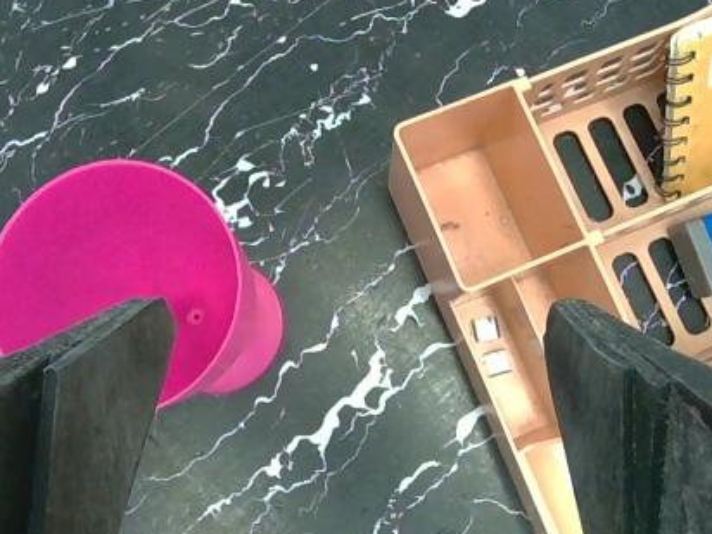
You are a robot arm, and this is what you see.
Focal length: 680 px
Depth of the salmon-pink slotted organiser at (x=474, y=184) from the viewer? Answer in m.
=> 0.392 metres
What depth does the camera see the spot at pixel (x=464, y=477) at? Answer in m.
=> 0.371 metres
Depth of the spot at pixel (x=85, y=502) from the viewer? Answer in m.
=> 0.114 metres
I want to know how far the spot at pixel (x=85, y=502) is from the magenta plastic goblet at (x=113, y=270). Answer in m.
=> 0.188 metres
